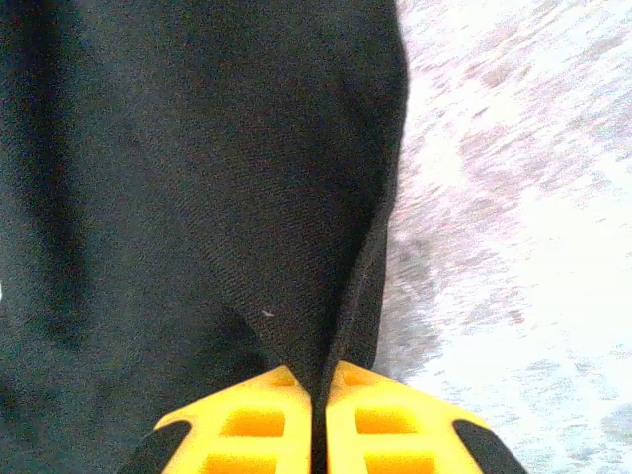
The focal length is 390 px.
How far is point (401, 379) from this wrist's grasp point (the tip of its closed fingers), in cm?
4.1

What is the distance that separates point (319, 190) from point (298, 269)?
0.080 ft

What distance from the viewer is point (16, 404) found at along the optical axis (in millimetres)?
138

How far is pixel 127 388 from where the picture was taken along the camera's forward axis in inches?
5.29

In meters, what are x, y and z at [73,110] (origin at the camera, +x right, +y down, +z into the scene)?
(-0.078, -0.039, 0.121)

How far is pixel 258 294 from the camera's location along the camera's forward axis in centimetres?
8.8

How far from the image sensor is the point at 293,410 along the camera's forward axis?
6.7 centimetres

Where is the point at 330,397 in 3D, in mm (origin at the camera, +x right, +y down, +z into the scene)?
(2, 30, 71)

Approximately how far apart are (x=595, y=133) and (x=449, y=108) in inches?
1.62

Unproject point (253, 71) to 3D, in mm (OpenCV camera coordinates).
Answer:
(-19, -45, 107)

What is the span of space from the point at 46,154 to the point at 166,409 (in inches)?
3.67

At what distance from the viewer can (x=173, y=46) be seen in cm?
10.4

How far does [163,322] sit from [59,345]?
4.0cm

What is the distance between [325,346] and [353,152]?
0.182 feet

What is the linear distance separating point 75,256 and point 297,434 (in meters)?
0.108

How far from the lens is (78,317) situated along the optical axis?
133 mm

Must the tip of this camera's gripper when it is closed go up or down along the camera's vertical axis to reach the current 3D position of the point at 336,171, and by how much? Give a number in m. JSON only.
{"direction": "up", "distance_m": 0.053}

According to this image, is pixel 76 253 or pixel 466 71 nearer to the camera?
pixel 466 71

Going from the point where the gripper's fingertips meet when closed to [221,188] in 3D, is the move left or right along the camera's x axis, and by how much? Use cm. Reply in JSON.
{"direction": "left", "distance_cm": 2.5}

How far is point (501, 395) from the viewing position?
0.121m

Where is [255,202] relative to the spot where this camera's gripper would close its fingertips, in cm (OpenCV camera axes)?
(-1.7, -4.3, 0.4)

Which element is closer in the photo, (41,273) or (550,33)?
(550,33)

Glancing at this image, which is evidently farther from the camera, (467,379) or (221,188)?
(467,379)

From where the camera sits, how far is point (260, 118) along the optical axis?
10.5cm

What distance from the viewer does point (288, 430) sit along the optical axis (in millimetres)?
61
